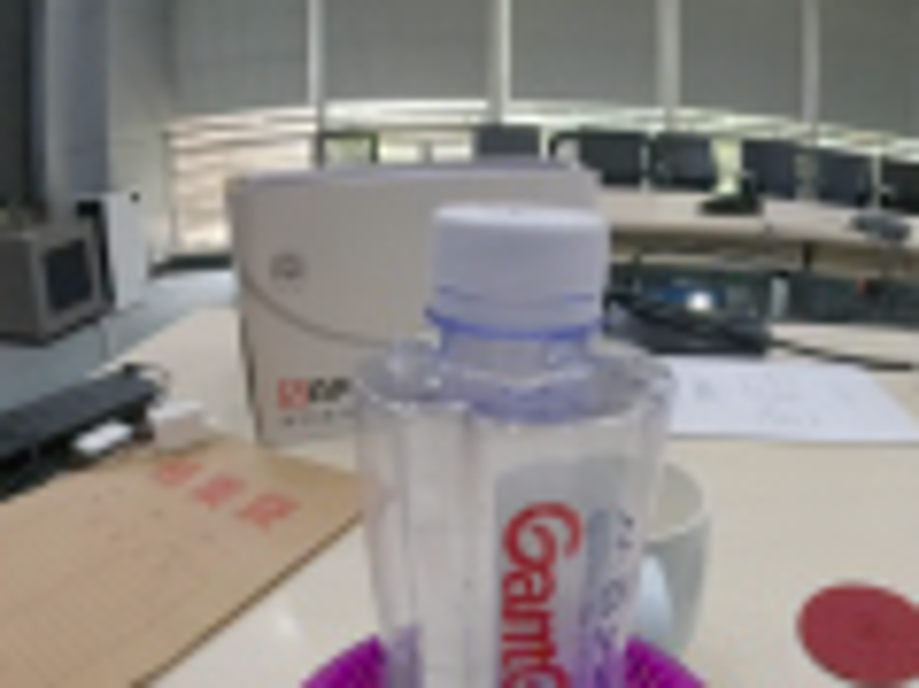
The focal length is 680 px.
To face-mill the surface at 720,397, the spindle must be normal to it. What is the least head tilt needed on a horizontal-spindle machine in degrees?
89

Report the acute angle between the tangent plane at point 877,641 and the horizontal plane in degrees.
1

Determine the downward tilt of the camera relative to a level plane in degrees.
18

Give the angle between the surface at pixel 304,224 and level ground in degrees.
89

